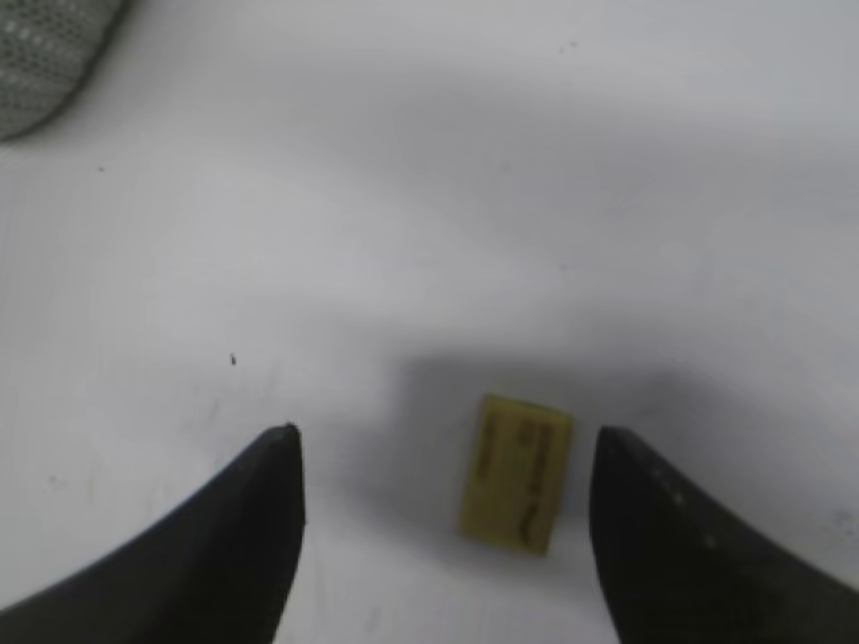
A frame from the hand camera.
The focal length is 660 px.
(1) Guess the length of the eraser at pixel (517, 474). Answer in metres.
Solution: around 0.035 metres
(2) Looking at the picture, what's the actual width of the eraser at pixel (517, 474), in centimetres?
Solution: around 2.2 centimetres
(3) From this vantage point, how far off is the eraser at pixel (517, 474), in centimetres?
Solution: around 15.5 centimetres
